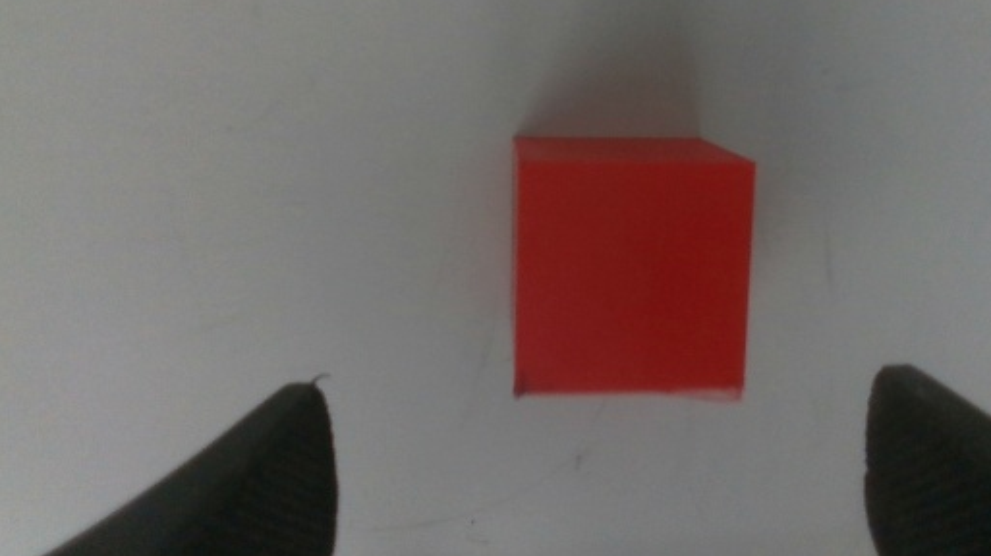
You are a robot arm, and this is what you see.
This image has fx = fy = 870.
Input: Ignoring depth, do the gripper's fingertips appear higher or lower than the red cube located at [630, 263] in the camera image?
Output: In the camera image, the gripper's fingertips appear lower than the red cube located at [630, 263].
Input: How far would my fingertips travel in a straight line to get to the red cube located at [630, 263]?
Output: 2.2 inches away.
